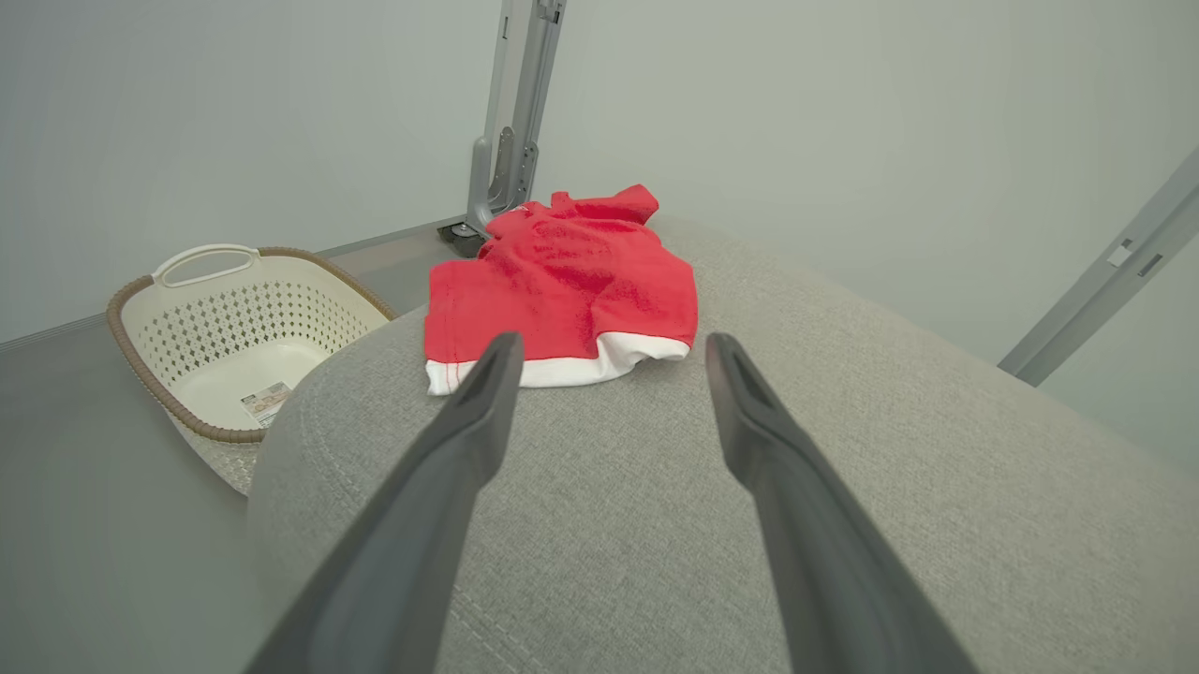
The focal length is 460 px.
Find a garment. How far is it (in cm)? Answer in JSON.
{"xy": [576, 282], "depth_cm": 33.5}
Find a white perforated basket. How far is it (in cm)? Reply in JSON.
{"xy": [227, 333], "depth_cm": 62.5}
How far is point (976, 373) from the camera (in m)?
0.40
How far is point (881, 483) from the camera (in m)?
0.26
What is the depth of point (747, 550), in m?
0.22
